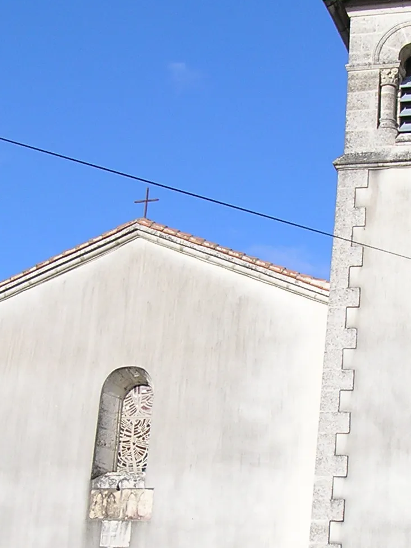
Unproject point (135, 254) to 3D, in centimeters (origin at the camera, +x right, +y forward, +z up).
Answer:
(-108, 1907, 30)

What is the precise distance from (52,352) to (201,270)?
2652 mm

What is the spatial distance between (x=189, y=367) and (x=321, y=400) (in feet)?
8.15

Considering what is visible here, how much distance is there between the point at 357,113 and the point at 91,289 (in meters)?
4.90

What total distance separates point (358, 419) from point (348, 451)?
463 millimetres

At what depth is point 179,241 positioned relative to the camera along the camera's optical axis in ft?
61.4

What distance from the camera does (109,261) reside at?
1915 cm

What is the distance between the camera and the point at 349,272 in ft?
55.6

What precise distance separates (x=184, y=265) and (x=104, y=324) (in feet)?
5.04

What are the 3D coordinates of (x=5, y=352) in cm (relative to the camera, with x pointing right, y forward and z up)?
(-314, 1917, -124)

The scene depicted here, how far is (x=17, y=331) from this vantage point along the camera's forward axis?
19237mm

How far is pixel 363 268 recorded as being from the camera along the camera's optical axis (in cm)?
1695

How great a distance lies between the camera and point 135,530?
1728 centimetres

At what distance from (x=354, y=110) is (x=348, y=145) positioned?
22.5 inches

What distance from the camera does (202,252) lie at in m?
18.5

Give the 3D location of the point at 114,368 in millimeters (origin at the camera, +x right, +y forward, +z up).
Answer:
(-1368, 18343, -1433)

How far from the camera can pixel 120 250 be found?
19157 mm

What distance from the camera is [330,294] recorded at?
1697 centimetres
